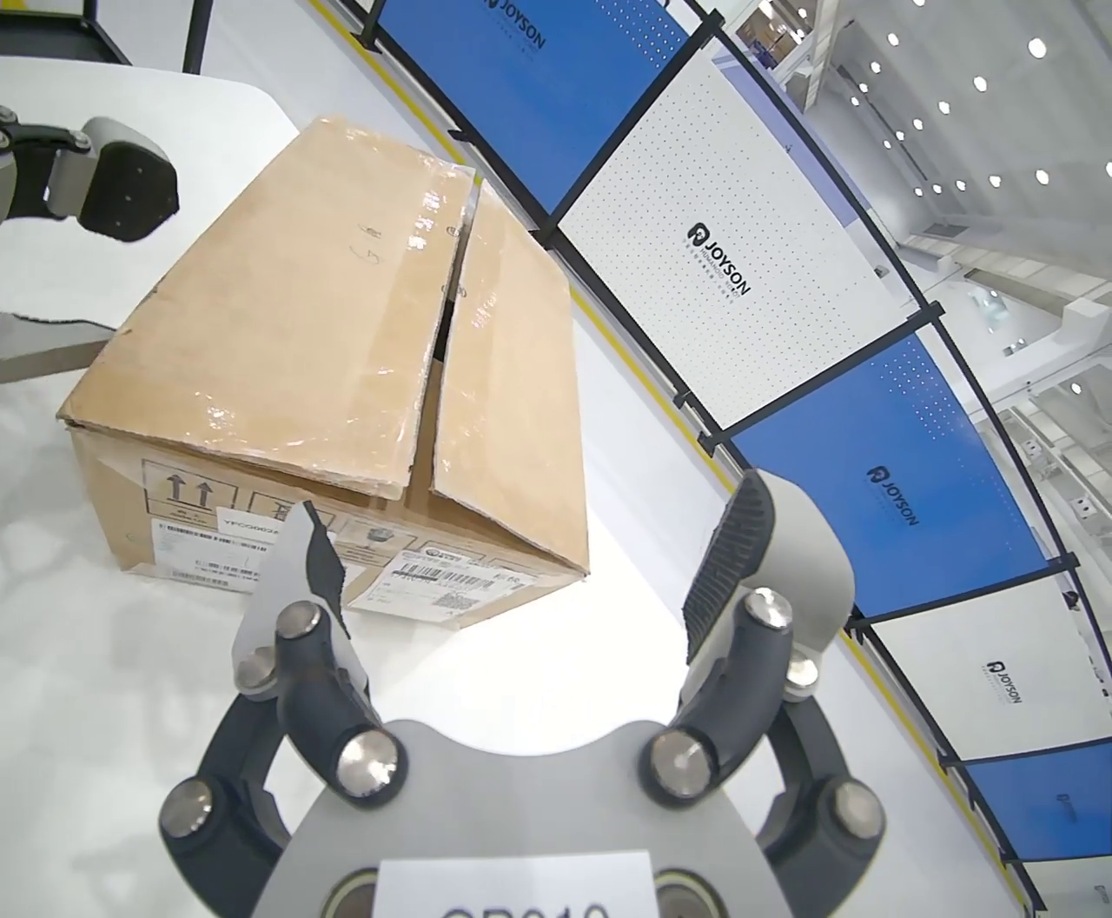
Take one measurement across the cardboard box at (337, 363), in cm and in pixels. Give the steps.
Real size ≈ 24.5 cm
Edges: (120, 329), (577, 401)
Size in pixels = √((577 - 120)² + (401 - 329)²) = 463 px
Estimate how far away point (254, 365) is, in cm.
18.3
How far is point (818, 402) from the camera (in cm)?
206.0
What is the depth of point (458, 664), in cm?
34.3
